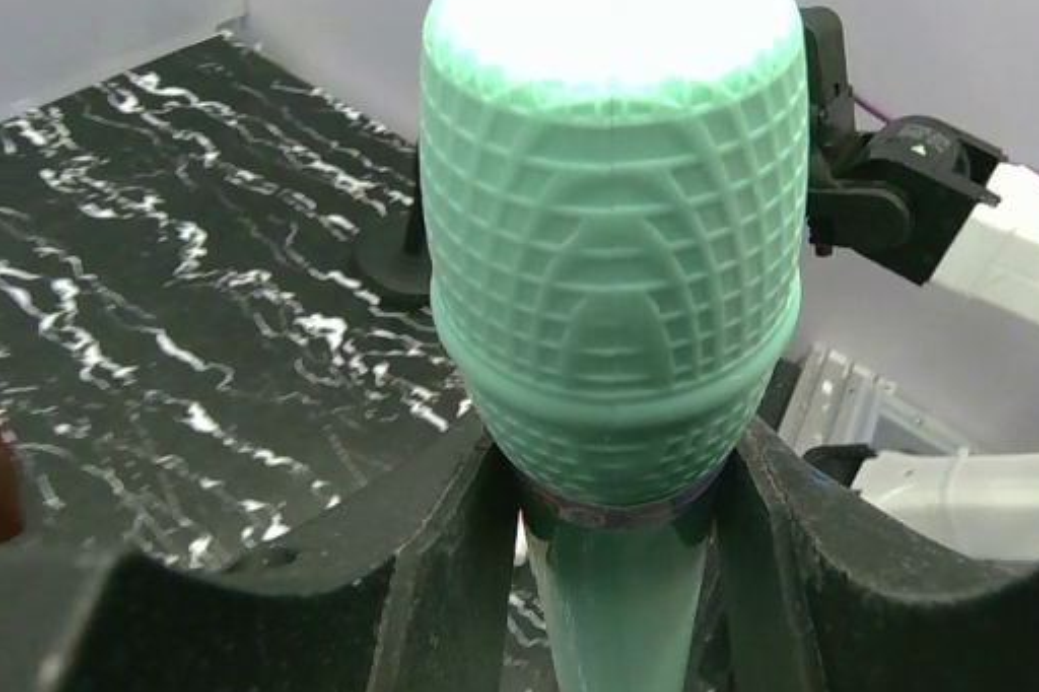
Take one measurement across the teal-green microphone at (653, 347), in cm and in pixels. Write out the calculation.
Actual span: about 4.0 cm
Edge pixels: (445, 347), (784, 347)
Span in the image = 784 - 445 = 339 px
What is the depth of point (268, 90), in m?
0.843
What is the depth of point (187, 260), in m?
0.665
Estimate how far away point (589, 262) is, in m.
0.074
